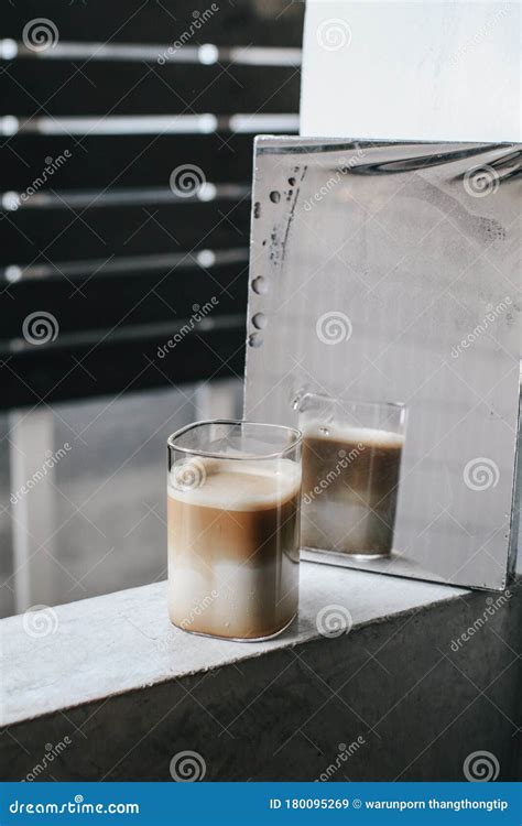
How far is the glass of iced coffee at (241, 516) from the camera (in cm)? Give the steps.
Opposite edges: (233, 420), (233, 640)
Physical span ≈ 20.9 cm
Apparent span = 640 − 420 = 220 px
Focal length ≈ 970 px
Distance from the camera = focal length × physical span ÷ apparent span = 970 × 20.9 ÷ 220 = 92.2 cm
